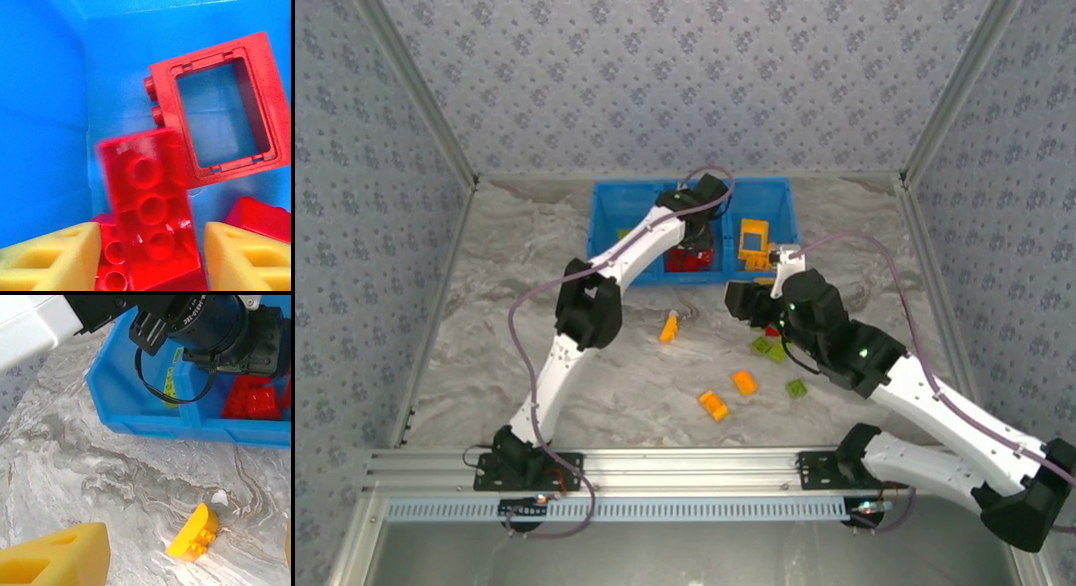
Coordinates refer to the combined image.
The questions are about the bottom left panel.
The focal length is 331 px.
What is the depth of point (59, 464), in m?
0.539
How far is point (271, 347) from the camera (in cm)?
28.6
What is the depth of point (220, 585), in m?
0.331
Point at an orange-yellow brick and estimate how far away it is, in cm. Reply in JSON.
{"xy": [191, 533], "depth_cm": 34.1}
